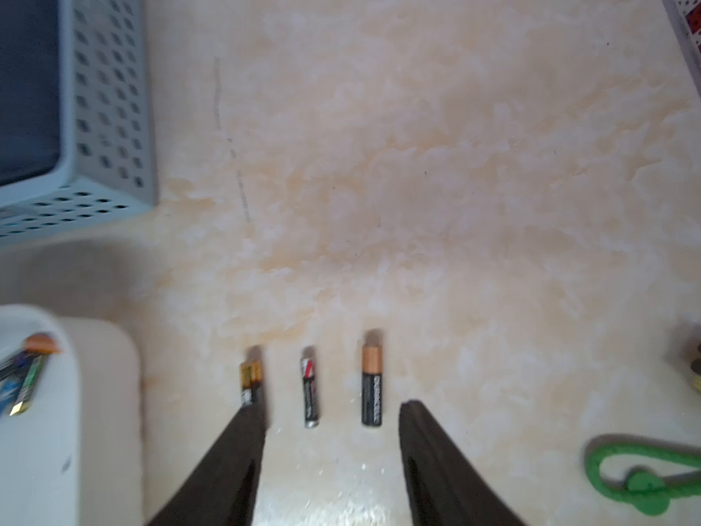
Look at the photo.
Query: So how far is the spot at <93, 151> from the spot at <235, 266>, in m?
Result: 0.112
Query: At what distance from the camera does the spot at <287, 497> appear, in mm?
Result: 202
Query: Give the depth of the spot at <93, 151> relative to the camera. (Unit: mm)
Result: 170
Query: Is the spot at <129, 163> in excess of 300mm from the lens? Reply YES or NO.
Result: NO
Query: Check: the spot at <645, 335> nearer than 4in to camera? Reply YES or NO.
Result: NO
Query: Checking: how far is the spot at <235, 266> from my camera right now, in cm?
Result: 22.6
